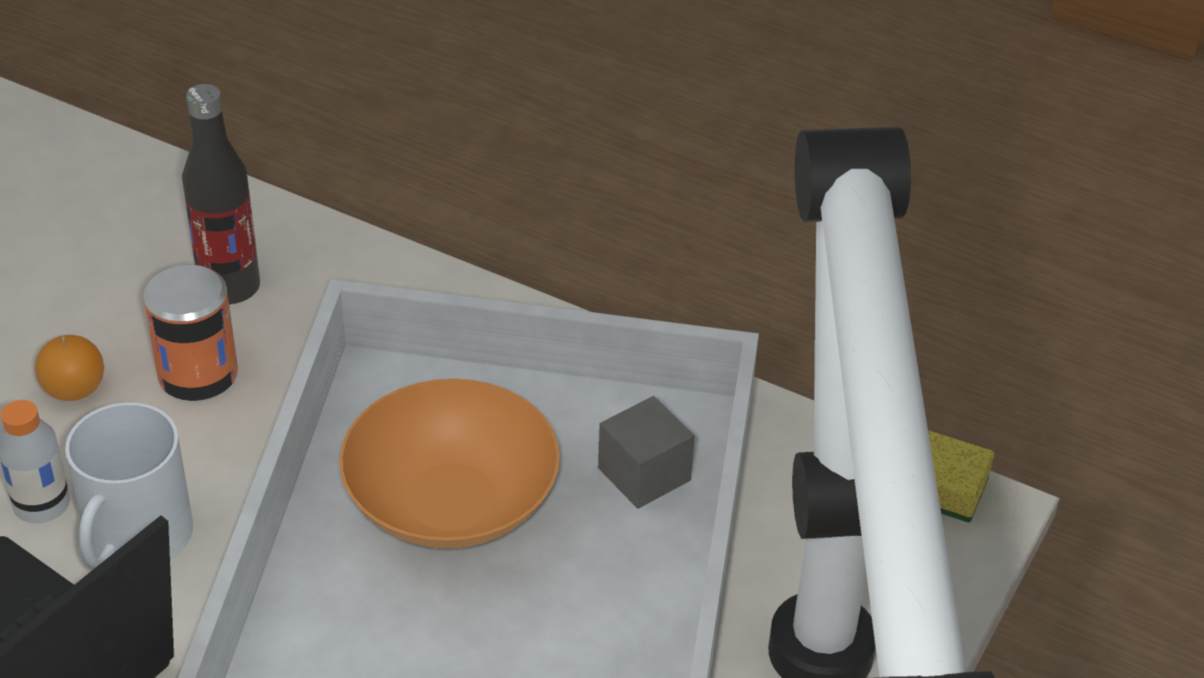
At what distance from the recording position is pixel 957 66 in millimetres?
3509

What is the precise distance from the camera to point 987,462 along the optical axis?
5.888 feet

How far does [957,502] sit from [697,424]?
0.813 feet

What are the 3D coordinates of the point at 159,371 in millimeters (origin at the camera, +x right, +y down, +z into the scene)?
(-405, 30, 1860)

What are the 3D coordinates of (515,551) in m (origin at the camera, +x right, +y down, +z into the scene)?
(-0.074, 0.183, 1.749)

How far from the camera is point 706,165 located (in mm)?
3296

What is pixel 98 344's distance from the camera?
192.4 centimetres

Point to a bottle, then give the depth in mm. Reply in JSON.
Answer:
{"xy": [218, 199], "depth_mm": 1877}

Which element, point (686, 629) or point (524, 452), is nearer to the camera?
point (686, 629)

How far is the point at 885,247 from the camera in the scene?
139.2 cm

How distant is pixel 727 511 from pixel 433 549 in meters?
0.259

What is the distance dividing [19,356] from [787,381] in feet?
4.321

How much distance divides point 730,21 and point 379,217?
0.797 metres

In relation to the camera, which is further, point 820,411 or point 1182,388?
point 1182,388

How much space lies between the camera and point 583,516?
178.0cm

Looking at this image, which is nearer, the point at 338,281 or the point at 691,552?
the point at 691,552

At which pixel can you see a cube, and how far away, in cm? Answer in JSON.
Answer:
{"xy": [645, 452], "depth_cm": 175.6}

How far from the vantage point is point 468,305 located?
186.7 cm

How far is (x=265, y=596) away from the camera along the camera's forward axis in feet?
5.600
